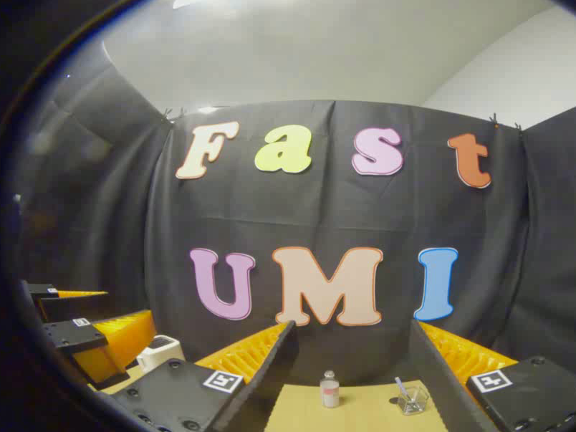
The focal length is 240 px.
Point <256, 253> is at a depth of 0.806 meters.
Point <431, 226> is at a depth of 0.688 meters.
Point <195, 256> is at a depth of 0.852 meters.
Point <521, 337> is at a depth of 0.419 meters.
